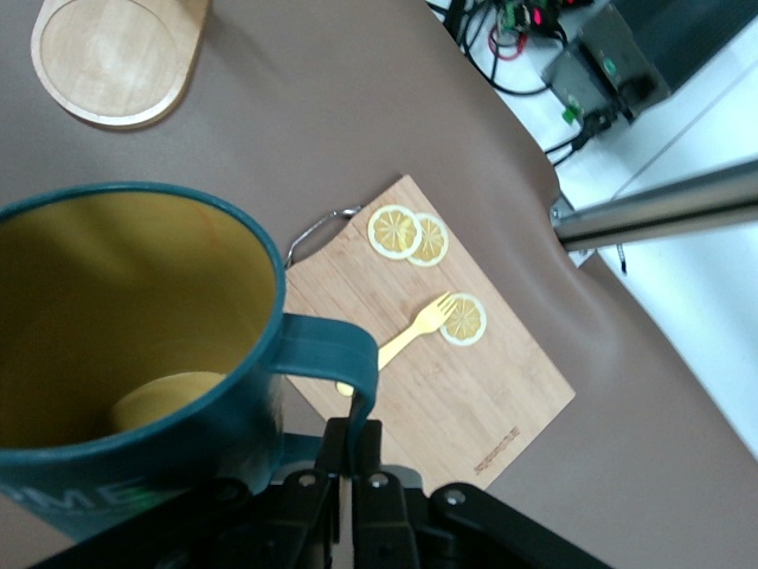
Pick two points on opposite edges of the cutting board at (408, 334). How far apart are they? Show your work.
Actual size ≈ 32.3 cm
Edges: (335, 238), (508, 464)
Size in pixels = √((508 − 335)² + (464 − 238)²) = 285 px
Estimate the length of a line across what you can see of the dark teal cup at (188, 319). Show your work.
Actual size ≈ 7.6 cm
Edges: (188, 190), (188, 487)
Size in pixels = 487 − 190 = 297 px
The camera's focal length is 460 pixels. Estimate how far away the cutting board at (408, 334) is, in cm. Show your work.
Distance from the camera = focal length × actual size ÷ size in pixels = 460 × 32.3 ÷ 285 = 52.1 cm
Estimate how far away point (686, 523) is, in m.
0.603
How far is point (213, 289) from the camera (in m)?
0.150
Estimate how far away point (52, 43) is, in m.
0.433
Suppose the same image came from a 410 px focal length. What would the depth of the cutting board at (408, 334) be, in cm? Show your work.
Distance from the camera = focal length × actual size ÷ size in pixels = 410 × 32.3 ÷ 285 = 46.5 cm
